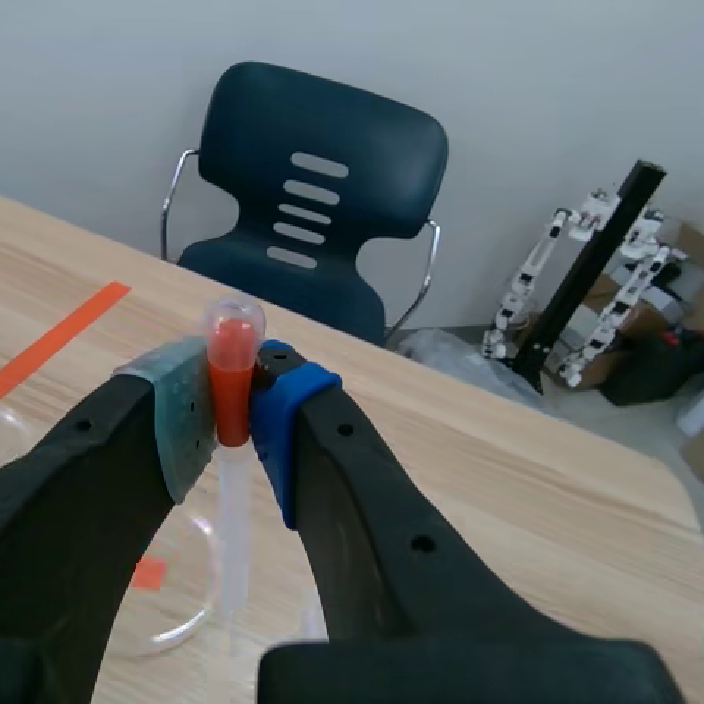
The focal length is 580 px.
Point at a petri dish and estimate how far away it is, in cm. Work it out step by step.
Pixel: (170, 594)
Edge pixels: (144, 655), (207, 519)
Apparent size = sqrt((207 - 144)**2 + (655 - 519)**2) = 150 px
Real size ~ 8.6 cm
Distance from the camera = focal length * real size / apparent size = 580 * 8.6 / 150 = 33.3 cm
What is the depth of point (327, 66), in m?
1.191
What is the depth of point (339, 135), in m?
1.044
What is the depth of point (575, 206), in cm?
157.6
